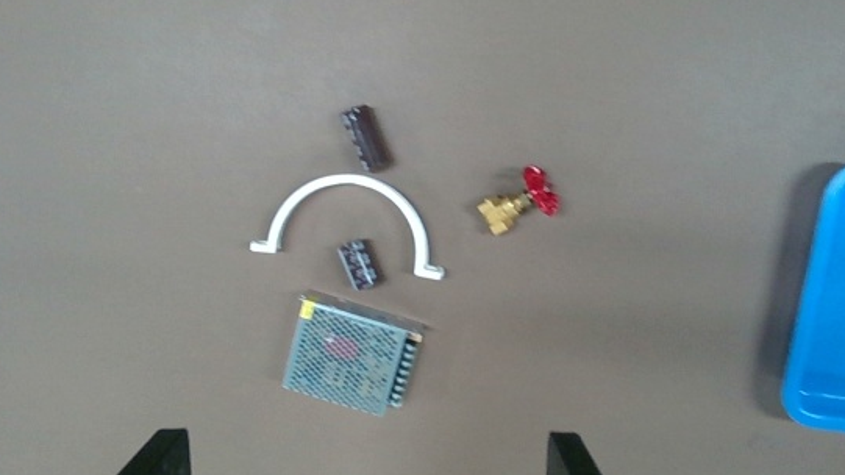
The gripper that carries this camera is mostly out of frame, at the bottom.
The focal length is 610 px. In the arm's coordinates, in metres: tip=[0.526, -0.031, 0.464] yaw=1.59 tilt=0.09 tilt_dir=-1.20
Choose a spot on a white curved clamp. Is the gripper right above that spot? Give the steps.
White curved clamp: at (424, 269)
Spot straight below the gripper: (437, 241)
Gap right in the picture ≈ -0.013 m
Gap up in the picture ≈ -0.026 m
Picture right, in the arm's axes = (cos(yaw), sin(yaw)) = (cos(1.59), sin(1.59)) = (-0.019, 1.000)
Picture up, in the arm's axes = (-sin(yaw), cos(yaw)) = (-1.000, -0.019)
Move = gap right × picture right + gap up × picture up = -0.013 × (-0.019, 1.000) + (-0.026) × (-1.000, -0.019) = (0.026, -0.013) m
Target = tip + move = (0.526, -0.031) + (0.026, -0.013) = (0.552, -0.044) m
Distance to move = √(0.026² + (-0.013)²) = 0.029 m
Lined up (within 0.02 m)? 0.029 ≥ 0.02, so no
